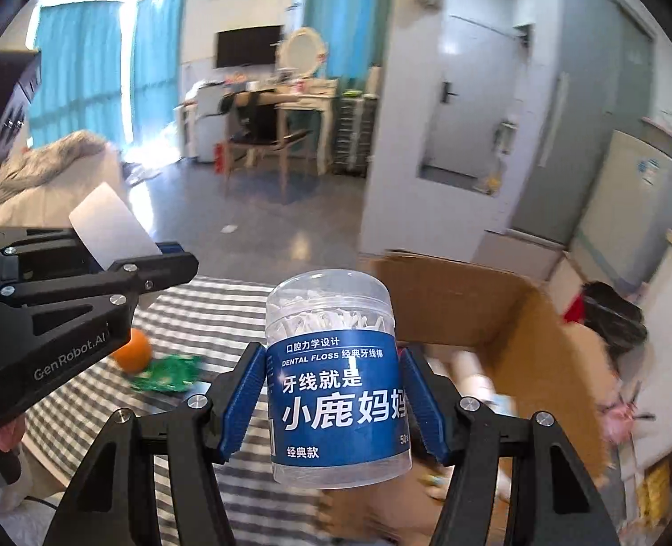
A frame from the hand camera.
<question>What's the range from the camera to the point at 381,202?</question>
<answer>Around 122 cm</answer>
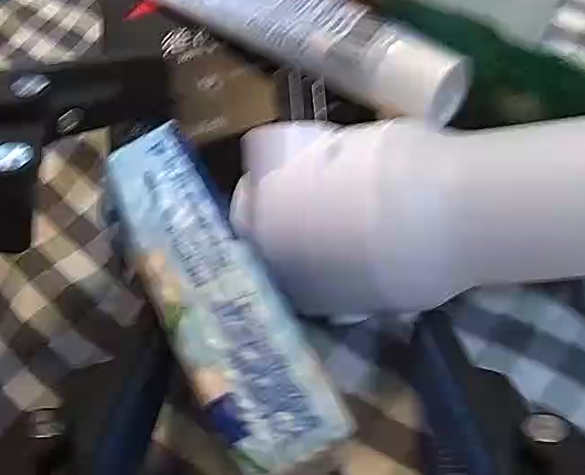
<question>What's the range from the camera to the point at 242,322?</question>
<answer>Around 9 cm</answer>
